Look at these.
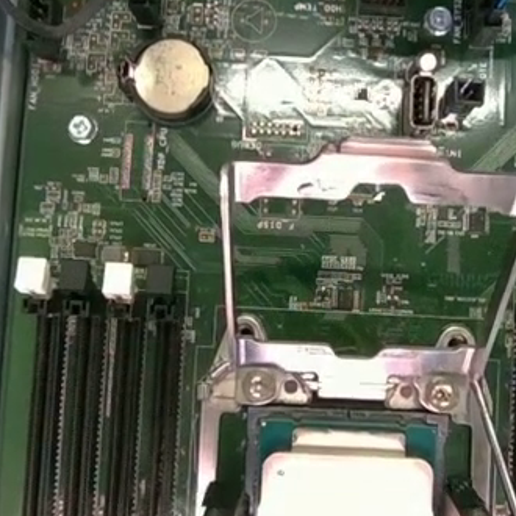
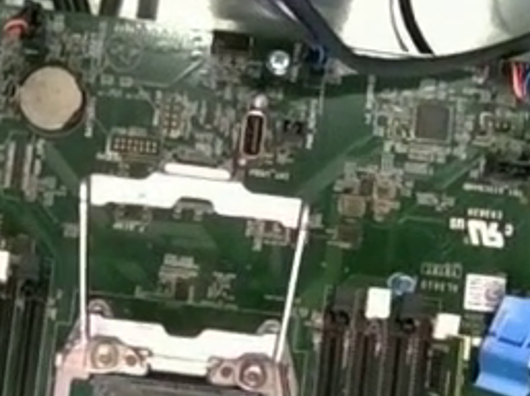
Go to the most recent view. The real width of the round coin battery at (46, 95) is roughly 0.8 inches.
